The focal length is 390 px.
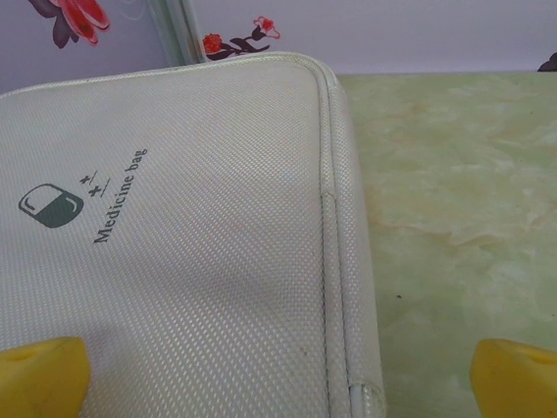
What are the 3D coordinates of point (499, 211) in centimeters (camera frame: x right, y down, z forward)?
(13.6, 0.2, 23.6)

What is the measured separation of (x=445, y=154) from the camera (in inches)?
11.23

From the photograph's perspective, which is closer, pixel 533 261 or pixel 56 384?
pixel 56 384

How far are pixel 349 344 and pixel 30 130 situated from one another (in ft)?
0.65

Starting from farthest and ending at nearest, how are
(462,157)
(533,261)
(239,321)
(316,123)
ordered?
(462,157), (533,261), (316,123), (239,321)

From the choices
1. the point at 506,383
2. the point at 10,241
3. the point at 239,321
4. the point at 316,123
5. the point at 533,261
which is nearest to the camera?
the point at 506,383

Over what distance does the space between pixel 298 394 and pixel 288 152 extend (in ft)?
0.31

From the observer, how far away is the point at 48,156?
0.18 meters

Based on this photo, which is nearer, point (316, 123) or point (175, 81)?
point (316, 123)

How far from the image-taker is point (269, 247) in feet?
0.39

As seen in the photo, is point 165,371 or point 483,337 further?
point 483,337

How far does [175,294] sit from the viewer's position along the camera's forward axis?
11.2cm

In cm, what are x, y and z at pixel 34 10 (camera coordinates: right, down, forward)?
(-19.3, -15.7, 30.2)

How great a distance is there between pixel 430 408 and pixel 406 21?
0.37 meters

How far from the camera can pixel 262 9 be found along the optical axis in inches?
16.87

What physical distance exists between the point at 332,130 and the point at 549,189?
16.9cm

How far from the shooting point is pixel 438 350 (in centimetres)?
17.8

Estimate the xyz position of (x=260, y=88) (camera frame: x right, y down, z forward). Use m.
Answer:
(-0.009, -0.062, 0.200)

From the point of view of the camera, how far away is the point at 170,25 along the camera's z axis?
0.45 m

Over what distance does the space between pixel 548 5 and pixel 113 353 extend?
0.44 meters

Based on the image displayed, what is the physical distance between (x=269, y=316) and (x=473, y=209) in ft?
0.62

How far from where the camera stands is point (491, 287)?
199 mm

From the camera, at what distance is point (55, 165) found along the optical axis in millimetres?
173
